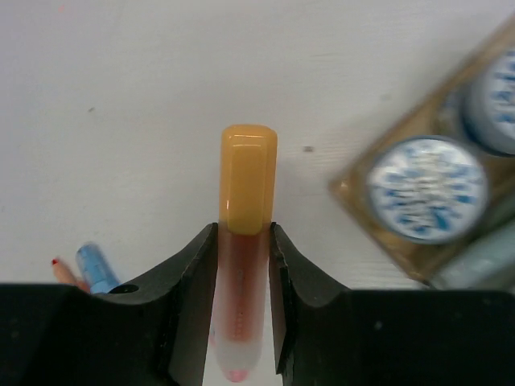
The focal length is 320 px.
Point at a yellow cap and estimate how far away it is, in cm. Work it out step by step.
Pixel: (249, 184)
Endpoints: (245, 235), (250, 125)
Size in the image = sqrt((250 - 245)^2 + (235 - 125)^2) = 110 px
Real size ≈ 4.6 cm
Depth = focal length * real size / size in the image = 320 * 4.6 / 110 = 13.4 cm
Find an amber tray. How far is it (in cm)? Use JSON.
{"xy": [354, 197], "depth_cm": 25.5}
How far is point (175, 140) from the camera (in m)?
0.285
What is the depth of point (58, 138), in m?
0.305
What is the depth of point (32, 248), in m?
0.314
